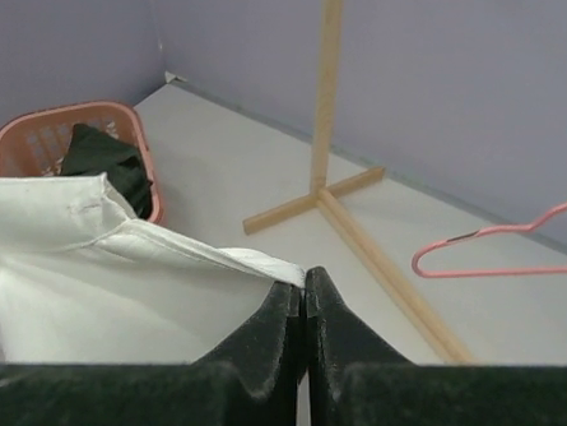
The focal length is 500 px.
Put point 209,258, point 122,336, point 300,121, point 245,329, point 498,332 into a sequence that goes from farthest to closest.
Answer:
point 300,121
point 498,332
point 122,336
point 209,258
point 245,329

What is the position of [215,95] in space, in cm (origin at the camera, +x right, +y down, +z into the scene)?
(-14.4, -25.2, 108.7)

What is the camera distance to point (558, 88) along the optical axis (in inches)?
26.47

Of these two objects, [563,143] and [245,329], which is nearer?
[245,329]

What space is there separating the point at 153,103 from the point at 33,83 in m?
0.242

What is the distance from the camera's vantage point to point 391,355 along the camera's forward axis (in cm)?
8.2

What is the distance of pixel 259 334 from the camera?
3.67 inches

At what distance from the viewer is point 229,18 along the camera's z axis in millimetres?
937

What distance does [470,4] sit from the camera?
0.674 metres

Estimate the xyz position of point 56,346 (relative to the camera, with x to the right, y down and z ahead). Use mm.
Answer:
(-85, 50, 190)

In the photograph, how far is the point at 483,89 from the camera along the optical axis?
0.737 metres

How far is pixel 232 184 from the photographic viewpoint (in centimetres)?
90.1

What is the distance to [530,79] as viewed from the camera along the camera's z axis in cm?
68.7

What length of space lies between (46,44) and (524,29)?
2.473 ft

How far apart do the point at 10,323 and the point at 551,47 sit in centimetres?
69.7

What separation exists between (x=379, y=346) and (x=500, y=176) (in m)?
0.805

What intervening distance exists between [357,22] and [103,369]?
82.8 centimetres

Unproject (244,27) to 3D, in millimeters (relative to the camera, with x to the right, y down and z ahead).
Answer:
(-72, -341, 932)

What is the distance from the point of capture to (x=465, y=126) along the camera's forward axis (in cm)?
79.2

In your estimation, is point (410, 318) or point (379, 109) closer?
point (410, 318)

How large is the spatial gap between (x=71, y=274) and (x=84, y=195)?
3.2 cm

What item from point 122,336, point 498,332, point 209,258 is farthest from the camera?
point 498,332
